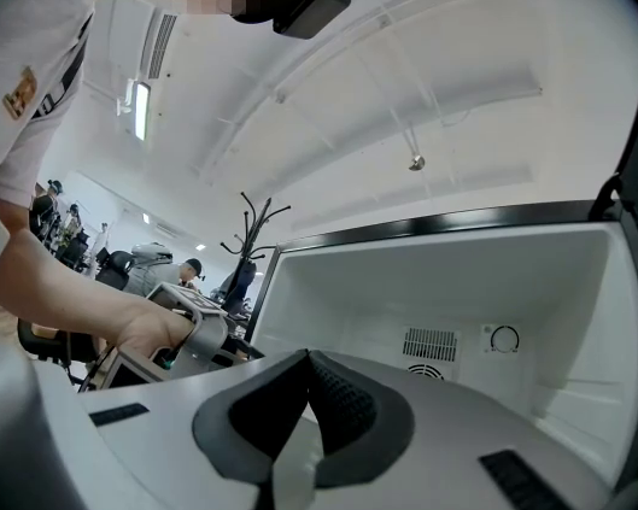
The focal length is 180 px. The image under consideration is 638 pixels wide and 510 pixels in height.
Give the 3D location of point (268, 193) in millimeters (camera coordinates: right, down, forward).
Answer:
(-1261, -1553, 4339)

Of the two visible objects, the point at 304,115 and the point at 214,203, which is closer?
the point at 304,115

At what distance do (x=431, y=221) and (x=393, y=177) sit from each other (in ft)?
12.088

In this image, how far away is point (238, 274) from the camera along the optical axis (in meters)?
1.051

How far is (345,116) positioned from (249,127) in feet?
5.203

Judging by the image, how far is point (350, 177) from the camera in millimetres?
3578

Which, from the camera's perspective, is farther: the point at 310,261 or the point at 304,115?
the point at 304,115

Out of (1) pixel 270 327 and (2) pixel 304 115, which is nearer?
(1) pixel 270 327

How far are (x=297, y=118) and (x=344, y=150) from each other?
95.6 centimetres

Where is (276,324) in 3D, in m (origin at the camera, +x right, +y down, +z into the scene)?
(-0.075, 0.126, 0.308)

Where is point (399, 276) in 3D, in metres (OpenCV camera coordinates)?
(0.114, 0.030, 0.247)

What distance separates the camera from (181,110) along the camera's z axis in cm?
227.7

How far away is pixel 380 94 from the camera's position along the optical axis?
78.97 inches

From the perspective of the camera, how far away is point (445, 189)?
308.1cm

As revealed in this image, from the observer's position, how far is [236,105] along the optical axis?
228.0cm

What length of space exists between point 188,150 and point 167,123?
757 millimetres

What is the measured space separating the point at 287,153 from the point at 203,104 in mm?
1801

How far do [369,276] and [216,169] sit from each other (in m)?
4.441

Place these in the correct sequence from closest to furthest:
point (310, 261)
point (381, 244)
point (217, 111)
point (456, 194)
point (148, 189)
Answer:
1. point (381, 244)
2. point (310, 261)
3. point (217, 111)
4. point (456, 194)
5. point (148, 189)

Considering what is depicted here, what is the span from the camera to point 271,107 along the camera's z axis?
2.406 metres

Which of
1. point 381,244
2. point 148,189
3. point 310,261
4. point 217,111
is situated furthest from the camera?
point 148,189

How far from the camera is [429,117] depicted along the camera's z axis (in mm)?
1988

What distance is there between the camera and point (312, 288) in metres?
0.346
